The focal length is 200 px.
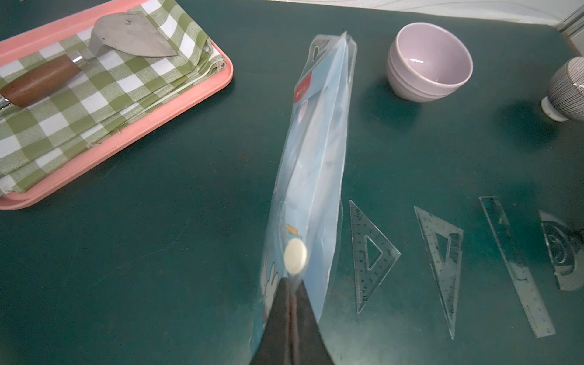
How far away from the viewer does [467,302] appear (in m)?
0.237

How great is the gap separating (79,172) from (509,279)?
51.5 cm

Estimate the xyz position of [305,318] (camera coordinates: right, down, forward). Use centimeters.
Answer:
(0.6, 4.5, 7.0)

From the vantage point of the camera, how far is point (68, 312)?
19.0cm

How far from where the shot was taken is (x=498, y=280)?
25.0 cm

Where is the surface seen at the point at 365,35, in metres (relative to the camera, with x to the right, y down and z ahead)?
(0.140, -0.246, 0.377)

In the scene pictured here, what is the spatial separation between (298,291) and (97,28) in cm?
37.8

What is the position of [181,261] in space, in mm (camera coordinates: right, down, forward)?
(-113, 83, 215)

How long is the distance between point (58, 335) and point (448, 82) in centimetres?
51.9

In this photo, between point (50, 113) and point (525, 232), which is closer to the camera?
point (50, 113)

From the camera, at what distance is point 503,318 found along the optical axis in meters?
0.236

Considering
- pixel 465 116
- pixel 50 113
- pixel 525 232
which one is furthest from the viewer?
pixel 465 116

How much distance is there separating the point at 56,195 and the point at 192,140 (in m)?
0.149

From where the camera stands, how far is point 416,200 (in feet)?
0.896

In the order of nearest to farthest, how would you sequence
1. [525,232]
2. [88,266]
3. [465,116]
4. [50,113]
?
1. [88,266]
2. [50,113]
3. [525,232]
4. [465,116]

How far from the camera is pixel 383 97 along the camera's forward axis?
1.078ft

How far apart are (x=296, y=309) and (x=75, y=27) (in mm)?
436

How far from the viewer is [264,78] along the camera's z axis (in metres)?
0.312

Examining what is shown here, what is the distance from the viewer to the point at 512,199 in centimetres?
29.2

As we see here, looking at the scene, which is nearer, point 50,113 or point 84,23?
point 50,113

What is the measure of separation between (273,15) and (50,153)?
0.366 metres

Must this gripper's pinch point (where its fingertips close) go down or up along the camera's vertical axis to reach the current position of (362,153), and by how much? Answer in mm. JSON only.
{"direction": "up", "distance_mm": 82}

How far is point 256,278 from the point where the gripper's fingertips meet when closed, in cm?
13.8

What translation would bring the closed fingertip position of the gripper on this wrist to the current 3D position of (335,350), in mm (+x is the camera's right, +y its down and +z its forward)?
(46, 113, 110)

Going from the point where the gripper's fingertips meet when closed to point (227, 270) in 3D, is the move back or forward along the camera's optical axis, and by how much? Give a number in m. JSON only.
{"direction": "forward", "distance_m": 0.122}

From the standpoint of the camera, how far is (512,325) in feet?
0.768

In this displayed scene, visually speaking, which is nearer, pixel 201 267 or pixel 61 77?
pixel 201 267
